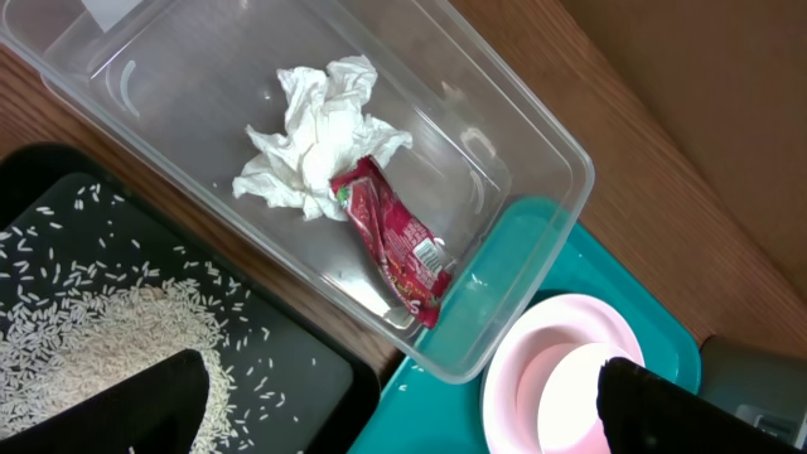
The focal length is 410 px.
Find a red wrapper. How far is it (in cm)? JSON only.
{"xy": [410, 259], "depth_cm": 32.2}
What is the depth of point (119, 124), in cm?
26.0
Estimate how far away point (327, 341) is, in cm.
31.8
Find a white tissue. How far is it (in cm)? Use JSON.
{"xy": [334, 136], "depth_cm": 27.6}
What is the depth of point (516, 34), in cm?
40.6
